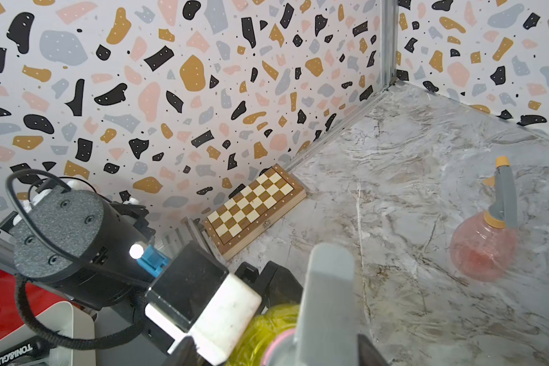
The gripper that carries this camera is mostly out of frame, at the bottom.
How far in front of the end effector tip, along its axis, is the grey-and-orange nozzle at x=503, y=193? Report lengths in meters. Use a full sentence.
Projected onto the approach axis, the distance from the fingertips to the grey-and-orange nozzle at x=503, y=193 comes to 0.268 meters.
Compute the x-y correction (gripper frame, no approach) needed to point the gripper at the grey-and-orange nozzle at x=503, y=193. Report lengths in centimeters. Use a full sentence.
To center the grey-and-orange nozzle at x=503, y=193 on the tool axis, the gripper moves 29.9 centimeters right and 7.9 centimeters down.
